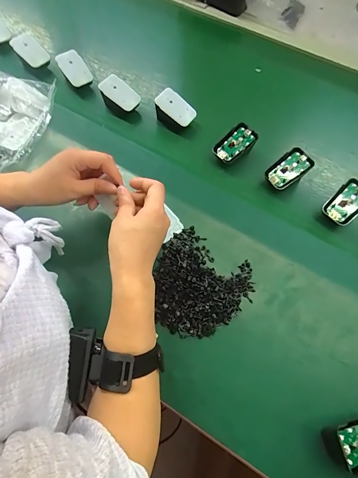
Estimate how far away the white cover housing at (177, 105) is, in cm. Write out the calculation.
Opposite edges: (160, 93), (191, 122)
True size ≈ 7.2 cm
Size in pixels = √((191 − 160)² + (122 − 93)²) = 42 px
Focal length ≈ 290 px
Depth = focal length × true size / size in pixels = 290 × 7.2 / 42 = 49.7 cm
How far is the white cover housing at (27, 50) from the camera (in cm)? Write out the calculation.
Opposite edges: (16, 36), (44, 64)
True size ≈ 7.5 cm
Size in pixels = √((44 − 16)² + (64 − 36)²) = 40 px
Depth = focal length × true size / size in pixels = 290 × 7.5 / 40 = 54.4 cm
